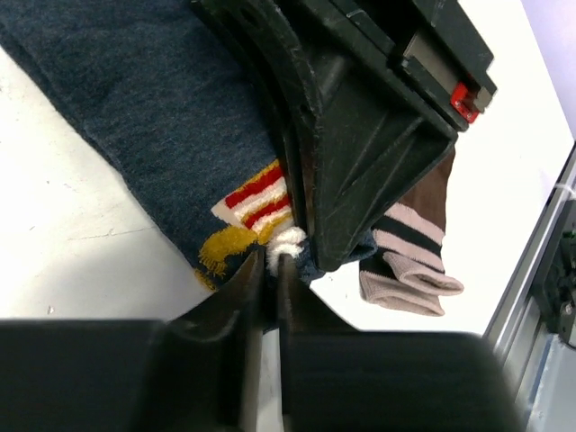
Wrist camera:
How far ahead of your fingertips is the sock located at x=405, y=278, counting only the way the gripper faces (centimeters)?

Roughly 1.5 centimeters

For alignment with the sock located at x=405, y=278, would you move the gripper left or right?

Right

